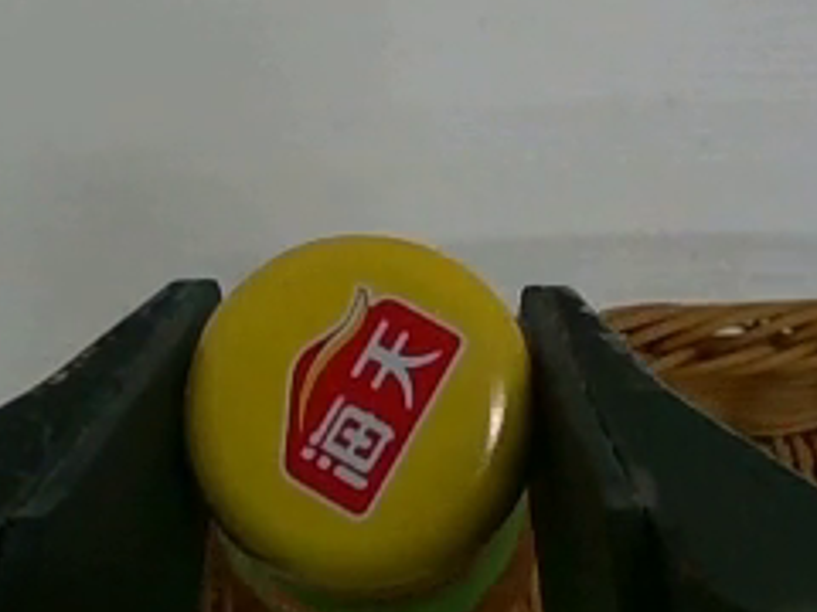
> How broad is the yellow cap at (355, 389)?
approximately 30 mm
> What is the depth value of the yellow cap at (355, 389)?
approximately 120 mm
